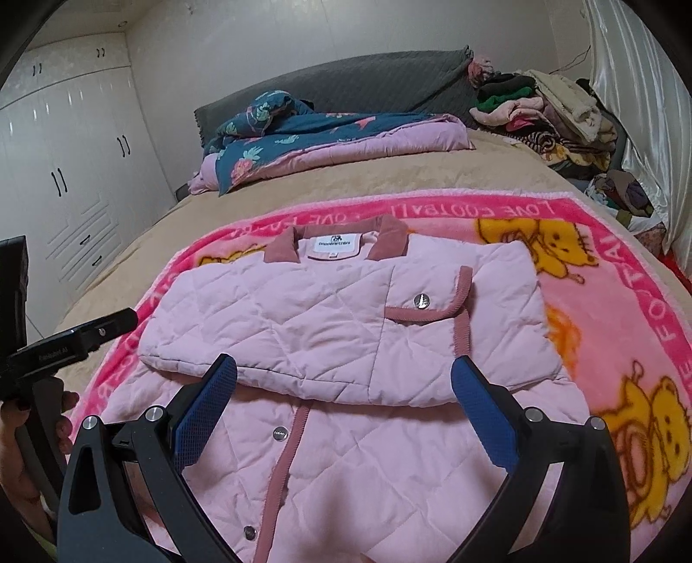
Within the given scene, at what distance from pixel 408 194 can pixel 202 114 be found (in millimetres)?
1988

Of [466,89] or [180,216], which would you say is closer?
[180,216]

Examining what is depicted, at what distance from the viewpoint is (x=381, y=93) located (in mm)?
1405

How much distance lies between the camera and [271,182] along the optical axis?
1.045 m

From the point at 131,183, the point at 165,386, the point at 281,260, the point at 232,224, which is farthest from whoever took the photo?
the point at 131,183

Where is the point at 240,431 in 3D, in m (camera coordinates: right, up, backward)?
(-0.094, -0.132, -0.199)

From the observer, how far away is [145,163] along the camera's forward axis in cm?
179.0

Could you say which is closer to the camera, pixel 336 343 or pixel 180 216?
pixel 336 343

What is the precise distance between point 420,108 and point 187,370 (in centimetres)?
184.3

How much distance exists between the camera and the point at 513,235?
1.234 feet

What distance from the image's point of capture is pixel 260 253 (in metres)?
0.441

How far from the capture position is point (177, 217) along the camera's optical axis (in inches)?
42.22

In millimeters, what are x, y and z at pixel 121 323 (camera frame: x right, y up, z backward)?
(-162, -28, -140)

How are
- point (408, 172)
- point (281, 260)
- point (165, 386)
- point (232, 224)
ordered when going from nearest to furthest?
point (165, 386) → point (281, 260) → point (232, 224) → point (408, 172)

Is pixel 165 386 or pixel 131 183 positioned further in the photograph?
pixel 131 183

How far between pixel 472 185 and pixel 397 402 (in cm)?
64.2

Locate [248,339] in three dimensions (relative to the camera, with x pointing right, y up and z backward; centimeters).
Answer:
(-9.0, -5.1, -23.0)

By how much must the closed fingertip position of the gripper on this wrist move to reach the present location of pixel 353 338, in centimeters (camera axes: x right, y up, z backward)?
(0.6, -0.8, -8.8)

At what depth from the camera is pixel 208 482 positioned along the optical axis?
6.17 inches

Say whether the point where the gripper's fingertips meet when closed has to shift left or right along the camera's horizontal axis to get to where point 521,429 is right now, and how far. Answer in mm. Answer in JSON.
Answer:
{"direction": "right", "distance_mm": 52}

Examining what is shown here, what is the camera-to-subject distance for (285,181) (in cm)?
100.7

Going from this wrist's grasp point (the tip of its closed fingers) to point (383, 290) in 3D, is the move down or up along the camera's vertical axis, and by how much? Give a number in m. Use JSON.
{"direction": "up", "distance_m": 0.031}

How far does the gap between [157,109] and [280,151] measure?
1916mm

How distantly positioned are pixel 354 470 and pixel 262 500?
77mm

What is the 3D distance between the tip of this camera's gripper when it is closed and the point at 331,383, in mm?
78

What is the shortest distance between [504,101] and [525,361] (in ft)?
5.112

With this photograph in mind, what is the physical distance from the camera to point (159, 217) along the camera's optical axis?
2.047 metres
